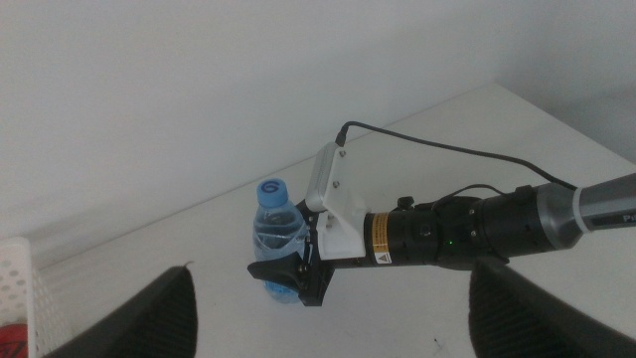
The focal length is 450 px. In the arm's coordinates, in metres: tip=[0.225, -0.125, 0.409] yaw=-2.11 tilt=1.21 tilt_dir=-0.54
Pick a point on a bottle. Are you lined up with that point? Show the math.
Bottle: at (277, 231)
Spot straight below the gripper: below the image
Offset right in the image ≈ -0.050 m
Offset up in the image ≈ 0.245 m
Image right, in the arm's axes = (cos(yaw), sin(yaw)) = (cos(-2.11), sin(-2.11)) = (-0.513, -0.858)
Image up, in the arm's axes = (-sin(yaw), cos(yaw)) = (0.858, -0.513)
Move = offset right * image right + offset up * image up = -0.050 * (-0.513, -0.858) + 0.245 * (0.858, -0.513) = (0.236, -0.083) m
Target = tip + move = (0.225, -0.125) + (0.236, -0.083) = (0.461, -0.208) m
Distance to move = sqrt(0.236^2 + (-0.083)^2) = 0.250 m
Lined up (within 0.02 m)? 0.250 >= 0.02, so no
